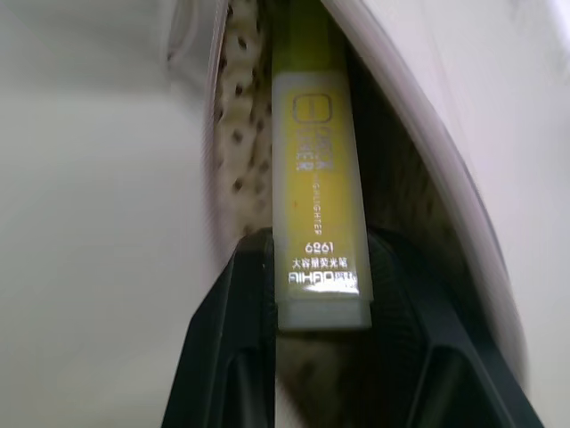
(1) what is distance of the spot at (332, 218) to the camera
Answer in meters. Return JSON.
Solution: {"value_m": 0.086}
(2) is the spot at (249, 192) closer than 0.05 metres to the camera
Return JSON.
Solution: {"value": false}
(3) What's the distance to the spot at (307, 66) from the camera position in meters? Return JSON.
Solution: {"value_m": 0.099}
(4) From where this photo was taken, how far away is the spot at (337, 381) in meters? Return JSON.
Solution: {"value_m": 0.084}
